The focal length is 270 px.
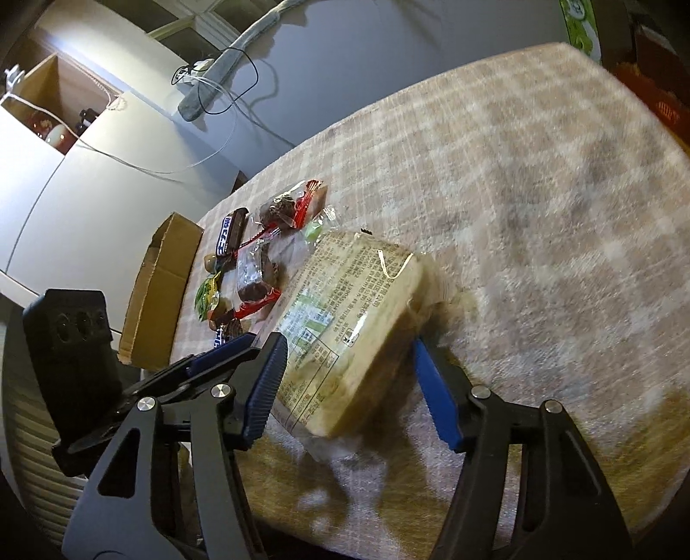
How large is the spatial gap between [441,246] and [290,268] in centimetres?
12.9

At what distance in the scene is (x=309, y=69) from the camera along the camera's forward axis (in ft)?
1.712

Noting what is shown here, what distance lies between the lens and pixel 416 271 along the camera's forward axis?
115 mm

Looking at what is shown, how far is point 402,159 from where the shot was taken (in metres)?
0.198

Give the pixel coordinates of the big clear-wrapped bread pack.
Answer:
(346, 318)

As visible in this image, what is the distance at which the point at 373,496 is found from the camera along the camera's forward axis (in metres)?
0.108

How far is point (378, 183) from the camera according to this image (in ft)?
0.667

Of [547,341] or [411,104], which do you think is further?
[411,104]

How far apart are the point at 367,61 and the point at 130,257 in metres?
0.736

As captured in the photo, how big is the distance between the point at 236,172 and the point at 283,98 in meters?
0.325

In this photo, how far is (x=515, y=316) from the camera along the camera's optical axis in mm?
110

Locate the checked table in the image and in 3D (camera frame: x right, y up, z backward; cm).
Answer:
[539,194], at (11.4, 4.7, -12.1)

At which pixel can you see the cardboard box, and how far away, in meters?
(163, 285), 0.329 meters

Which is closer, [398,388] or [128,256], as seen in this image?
[398,388]

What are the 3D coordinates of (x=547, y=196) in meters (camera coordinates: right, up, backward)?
(0.117, 0.045, -0.118)

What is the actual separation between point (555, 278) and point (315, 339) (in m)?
0.127

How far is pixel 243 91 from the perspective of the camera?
0.566m

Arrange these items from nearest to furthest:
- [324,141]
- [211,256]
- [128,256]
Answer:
[324,141], [211,256], [128,256]

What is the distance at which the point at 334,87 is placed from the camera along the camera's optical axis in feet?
1.871

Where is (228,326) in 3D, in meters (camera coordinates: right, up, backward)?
(-0.106, -0.048, -0.220)
